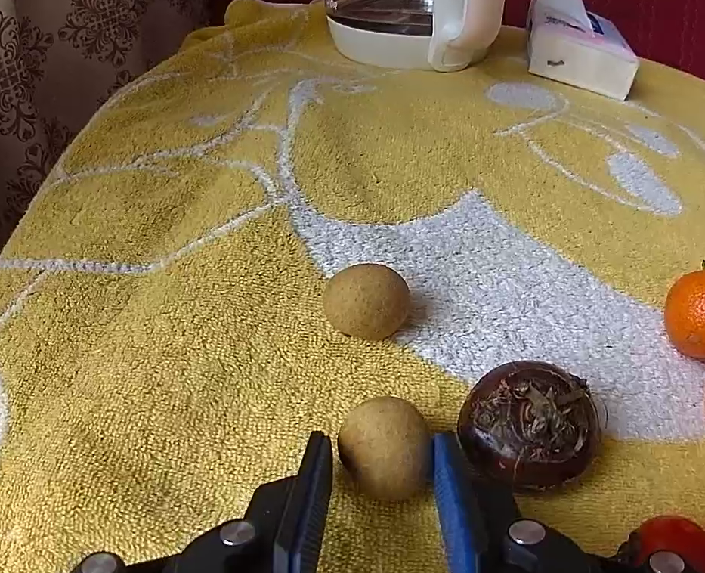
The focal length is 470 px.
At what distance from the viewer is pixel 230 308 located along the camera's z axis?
16.6 centimetres

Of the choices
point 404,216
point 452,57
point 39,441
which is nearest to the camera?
point 39,441

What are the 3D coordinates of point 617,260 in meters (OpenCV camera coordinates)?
(0.121, -0.014, 0.189)

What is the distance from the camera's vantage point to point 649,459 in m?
0.123

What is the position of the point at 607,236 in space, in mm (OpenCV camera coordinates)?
(123, -27, 201)

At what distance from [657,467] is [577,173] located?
172mm

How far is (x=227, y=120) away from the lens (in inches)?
10.46

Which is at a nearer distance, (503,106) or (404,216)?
(404,216)

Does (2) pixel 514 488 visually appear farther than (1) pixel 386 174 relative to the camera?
No

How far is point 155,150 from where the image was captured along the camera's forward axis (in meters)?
0.243

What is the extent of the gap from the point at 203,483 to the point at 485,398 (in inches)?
3.33

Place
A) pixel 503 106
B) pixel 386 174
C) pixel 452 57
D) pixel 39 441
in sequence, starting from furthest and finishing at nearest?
pixel 452 57 > pixel 503 106 > pixel 386 174 > pixel 39 441

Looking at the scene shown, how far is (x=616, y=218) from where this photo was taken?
0.212 m

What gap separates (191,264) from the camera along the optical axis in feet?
0.601

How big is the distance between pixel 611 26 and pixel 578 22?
0.186ft

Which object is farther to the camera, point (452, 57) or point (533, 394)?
point (452, 57)

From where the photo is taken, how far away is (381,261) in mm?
184

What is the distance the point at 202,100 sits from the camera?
0.287m

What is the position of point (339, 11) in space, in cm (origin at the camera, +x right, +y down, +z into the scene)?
(-1.4, -22.9, 33.9)

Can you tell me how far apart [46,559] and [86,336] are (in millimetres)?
89

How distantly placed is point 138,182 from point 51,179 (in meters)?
0.061

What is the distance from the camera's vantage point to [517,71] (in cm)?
34.3
